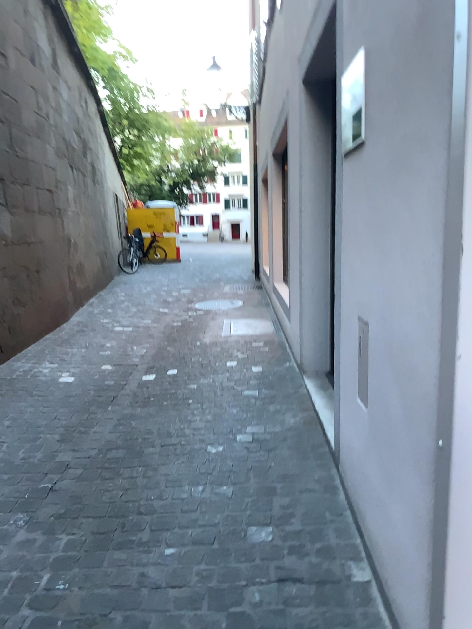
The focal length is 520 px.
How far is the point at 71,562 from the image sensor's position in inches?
76.1

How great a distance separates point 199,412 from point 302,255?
1.37 m

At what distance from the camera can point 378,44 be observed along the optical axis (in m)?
1.58

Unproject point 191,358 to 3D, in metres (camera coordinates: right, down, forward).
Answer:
(-0.37, 0.44, 4.52)

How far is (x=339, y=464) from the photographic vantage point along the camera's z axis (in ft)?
7.65

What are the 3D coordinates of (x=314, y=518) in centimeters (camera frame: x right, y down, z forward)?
(32, 85, 211)

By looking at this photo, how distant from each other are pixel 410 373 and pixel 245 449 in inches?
63.1

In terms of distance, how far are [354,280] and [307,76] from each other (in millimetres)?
1988

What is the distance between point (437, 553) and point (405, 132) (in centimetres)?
100

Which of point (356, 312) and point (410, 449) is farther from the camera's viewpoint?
point (356, 312)

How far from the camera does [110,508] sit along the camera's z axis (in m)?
2.27

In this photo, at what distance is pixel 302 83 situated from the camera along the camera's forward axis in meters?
3.47

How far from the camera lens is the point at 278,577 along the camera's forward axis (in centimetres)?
178

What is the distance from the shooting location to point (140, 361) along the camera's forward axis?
14.9 ft

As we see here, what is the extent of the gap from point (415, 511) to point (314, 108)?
2947mm

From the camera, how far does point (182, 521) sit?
214 cm

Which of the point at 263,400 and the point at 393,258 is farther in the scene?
the point at 263,400

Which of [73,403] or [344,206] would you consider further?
[73,403]

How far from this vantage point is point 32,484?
2521 mm

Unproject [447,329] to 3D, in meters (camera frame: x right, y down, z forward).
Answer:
(0.43, 0.04, 1.05)

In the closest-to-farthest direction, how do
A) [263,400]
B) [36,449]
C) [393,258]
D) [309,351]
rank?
[393,258]
[36,449]
[263,400]
[309,351]

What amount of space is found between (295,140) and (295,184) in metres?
0.31

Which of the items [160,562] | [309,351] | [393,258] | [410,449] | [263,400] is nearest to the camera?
[410,449]
